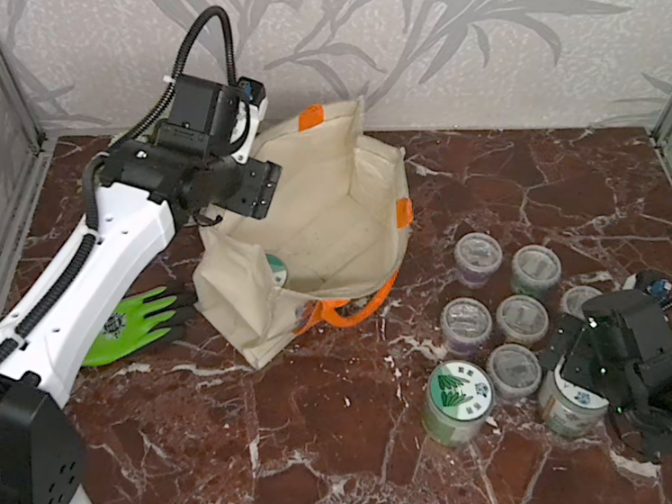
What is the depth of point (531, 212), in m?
1.118
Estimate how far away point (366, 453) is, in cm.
86.6
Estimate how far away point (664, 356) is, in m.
0.592
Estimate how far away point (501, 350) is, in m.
0.893
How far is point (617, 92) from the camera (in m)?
1.215
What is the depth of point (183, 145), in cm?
62.7
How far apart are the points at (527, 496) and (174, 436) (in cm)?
46.1
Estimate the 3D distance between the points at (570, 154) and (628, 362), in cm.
66.6
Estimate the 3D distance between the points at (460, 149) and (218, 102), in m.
0.679
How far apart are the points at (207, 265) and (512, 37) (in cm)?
64.7
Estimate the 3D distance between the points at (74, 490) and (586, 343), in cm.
52.3
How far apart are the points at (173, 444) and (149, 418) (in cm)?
5.0
